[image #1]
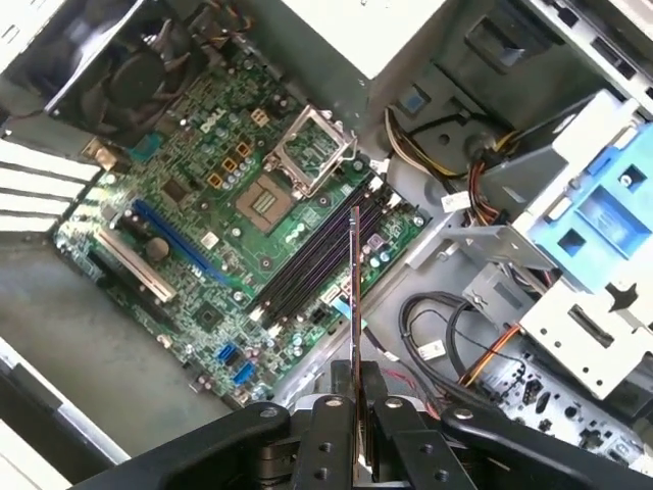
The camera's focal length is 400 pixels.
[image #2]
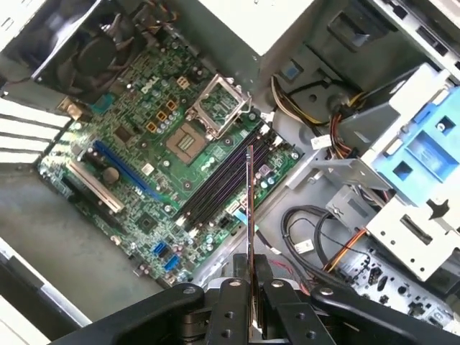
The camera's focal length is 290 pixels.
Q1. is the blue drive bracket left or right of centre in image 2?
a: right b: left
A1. a

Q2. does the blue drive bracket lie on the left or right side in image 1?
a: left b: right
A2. b

